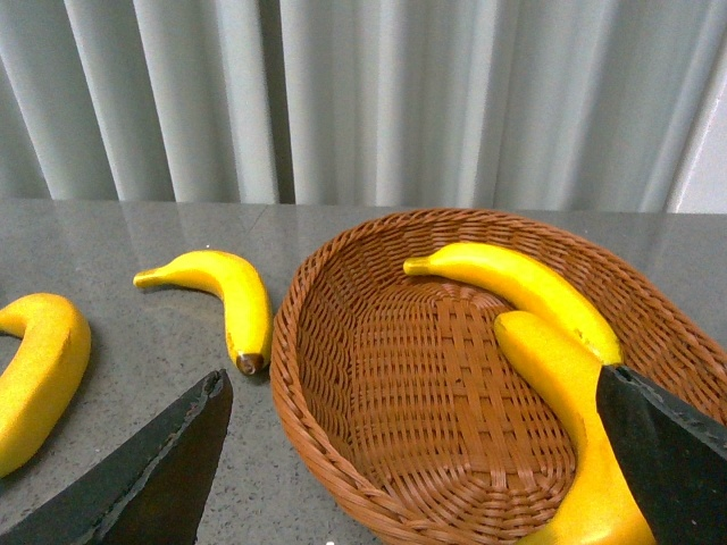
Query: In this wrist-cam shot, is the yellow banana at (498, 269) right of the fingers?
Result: yes
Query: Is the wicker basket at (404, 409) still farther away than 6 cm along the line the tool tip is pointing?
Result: yes
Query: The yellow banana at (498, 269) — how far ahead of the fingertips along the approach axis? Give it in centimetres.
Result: 26.1 cm
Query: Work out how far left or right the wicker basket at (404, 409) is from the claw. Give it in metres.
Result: right 0.017 m
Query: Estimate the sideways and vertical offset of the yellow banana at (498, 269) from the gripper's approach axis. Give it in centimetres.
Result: right 10.5 cm, then down 11.7 cm
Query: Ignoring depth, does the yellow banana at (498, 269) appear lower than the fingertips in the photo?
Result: no
